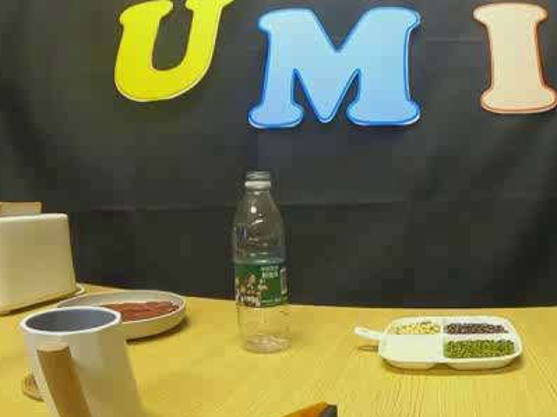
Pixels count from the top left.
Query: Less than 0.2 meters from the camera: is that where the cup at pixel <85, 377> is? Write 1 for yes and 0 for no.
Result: 0
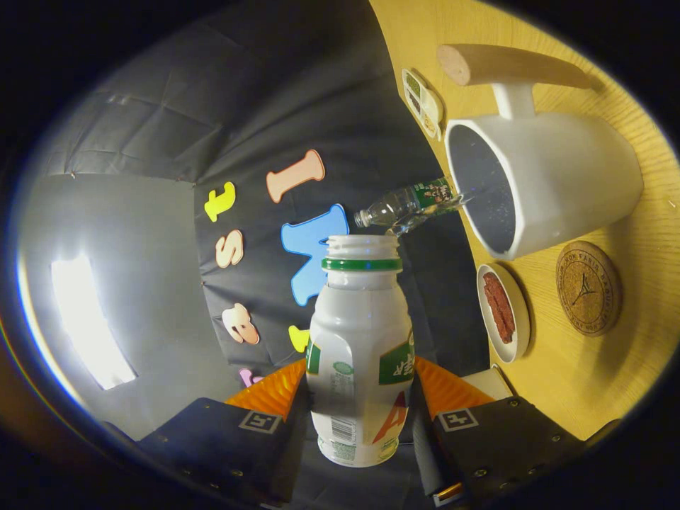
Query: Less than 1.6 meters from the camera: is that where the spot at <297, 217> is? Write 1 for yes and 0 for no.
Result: 1
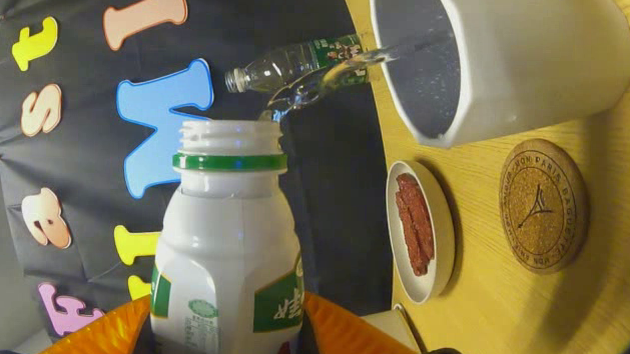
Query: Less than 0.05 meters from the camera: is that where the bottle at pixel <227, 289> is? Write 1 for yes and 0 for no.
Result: 0
